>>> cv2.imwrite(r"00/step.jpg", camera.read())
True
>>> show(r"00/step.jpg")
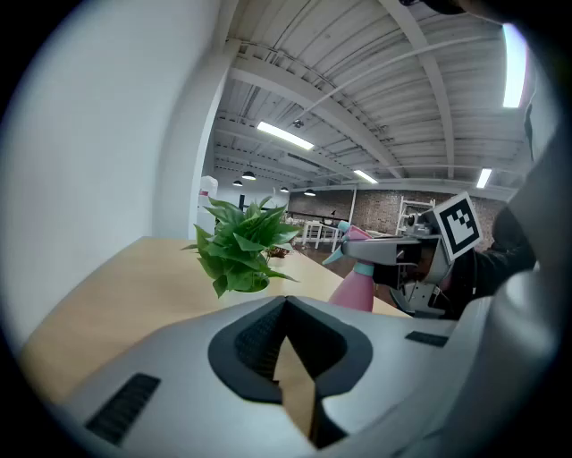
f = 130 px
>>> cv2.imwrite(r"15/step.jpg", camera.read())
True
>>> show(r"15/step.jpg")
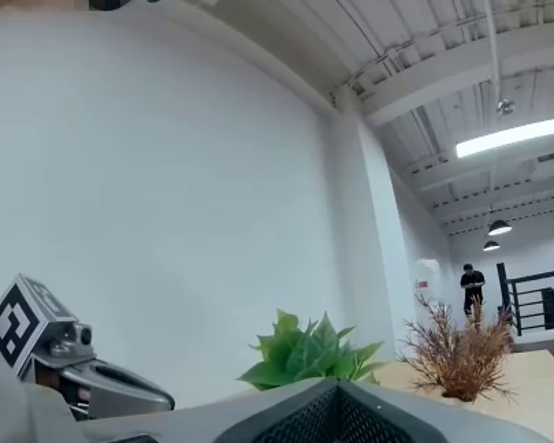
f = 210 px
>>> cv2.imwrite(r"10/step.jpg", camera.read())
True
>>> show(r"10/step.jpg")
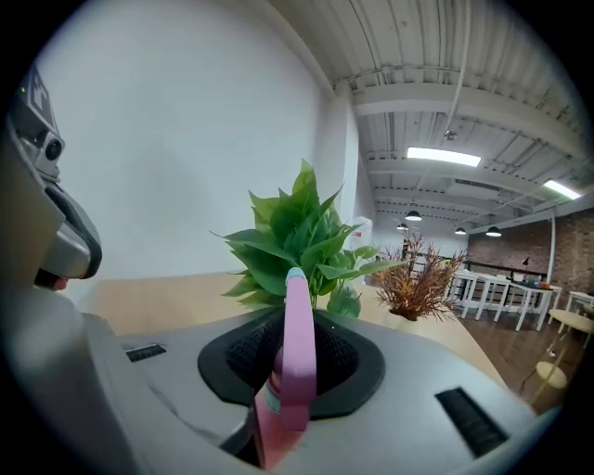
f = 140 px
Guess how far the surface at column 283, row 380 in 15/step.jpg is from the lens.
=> ~0.20 meters
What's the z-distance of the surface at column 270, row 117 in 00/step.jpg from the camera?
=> ~2.17 meters
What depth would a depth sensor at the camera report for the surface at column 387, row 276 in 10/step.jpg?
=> ~0.26 meters
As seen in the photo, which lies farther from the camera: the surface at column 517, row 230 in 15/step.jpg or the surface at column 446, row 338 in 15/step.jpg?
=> the surface at column 517, row 230 in 15/step.jpg
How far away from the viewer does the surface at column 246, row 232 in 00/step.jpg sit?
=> ~0.21 meters
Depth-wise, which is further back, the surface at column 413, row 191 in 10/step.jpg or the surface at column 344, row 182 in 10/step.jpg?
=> the surface at column 413, row 191 in 10/step.jpg
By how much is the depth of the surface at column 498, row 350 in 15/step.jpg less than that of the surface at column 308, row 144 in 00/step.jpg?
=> 2.03 meters
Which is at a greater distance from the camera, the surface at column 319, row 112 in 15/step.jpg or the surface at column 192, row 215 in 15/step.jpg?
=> the surface at column 319, row 112 in 15/step.jpg
